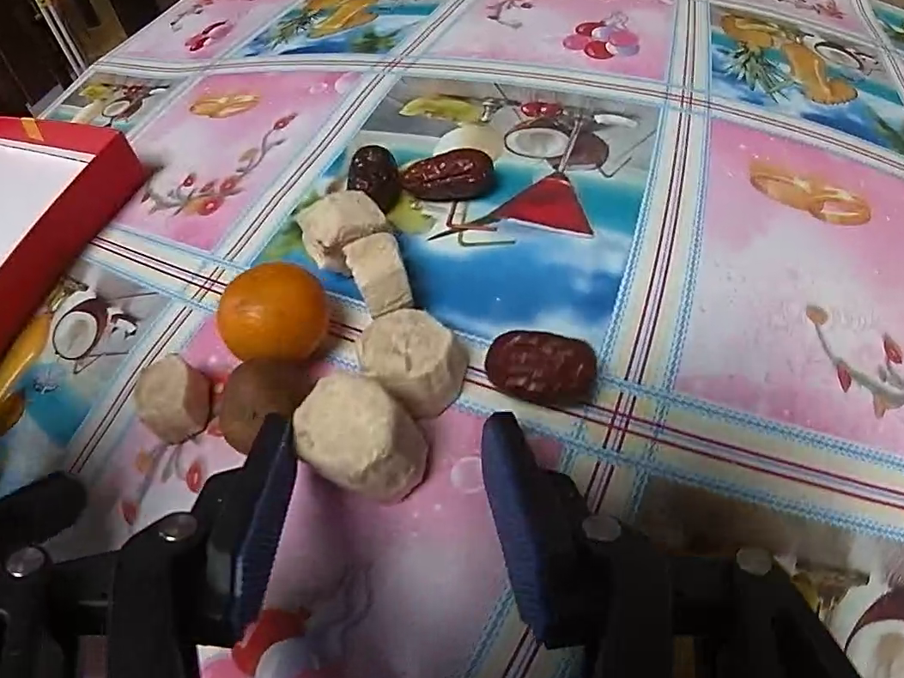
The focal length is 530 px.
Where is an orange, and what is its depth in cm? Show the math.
Pixel: (274, 310)
Endpoints: (217, 311), (328, 311)
Span in the image = 328 − 217 = 111 px
True span ≈ 3.1 cm
Distance = focal length × true span / span in the image = 530 × 3.1 / 111 = 14.8 cm
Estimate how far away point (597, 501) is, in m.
0.111
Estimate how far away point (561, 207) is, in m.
0.169
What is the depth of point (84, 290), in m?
0.204
